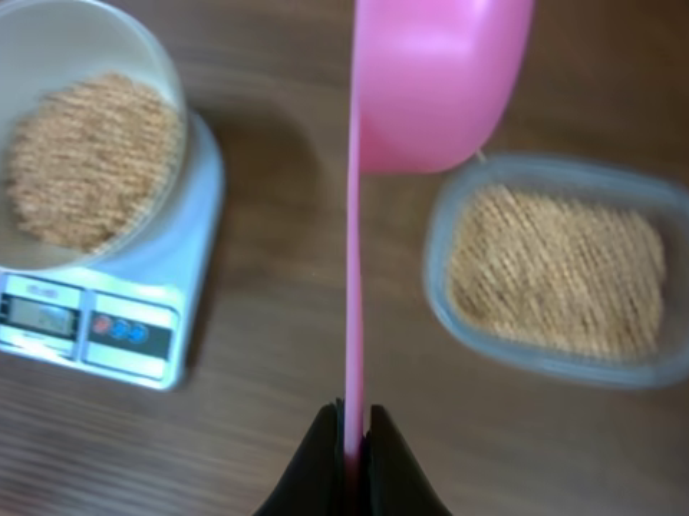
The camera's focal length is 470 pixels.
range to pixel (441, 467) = 33.0 centimetres
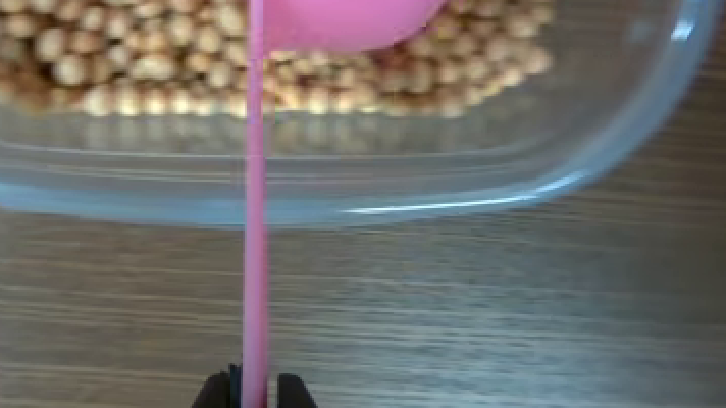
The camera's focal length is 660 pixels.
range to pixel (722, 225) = 23.9 centimetres
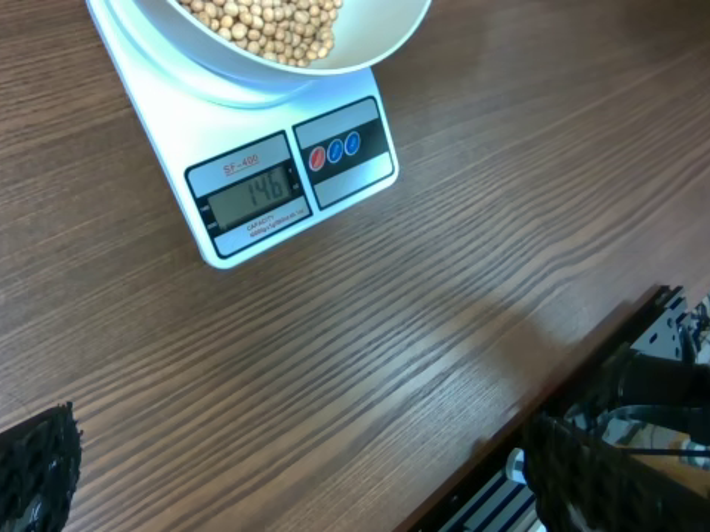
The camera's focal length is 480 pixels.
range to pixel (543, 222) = 45.2 centimetres
